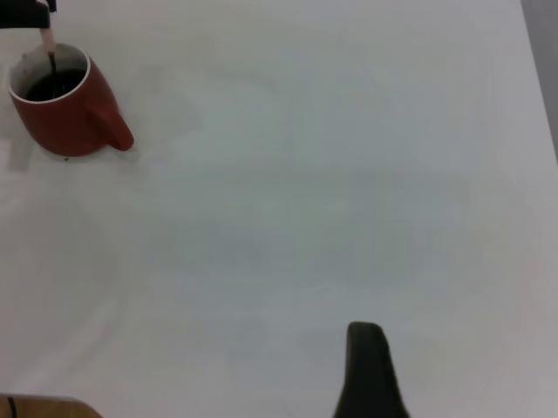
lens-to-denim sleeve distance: not in the image
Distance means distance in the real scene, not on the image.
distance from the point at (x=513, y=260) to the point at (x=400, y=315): 12.7 centimeters
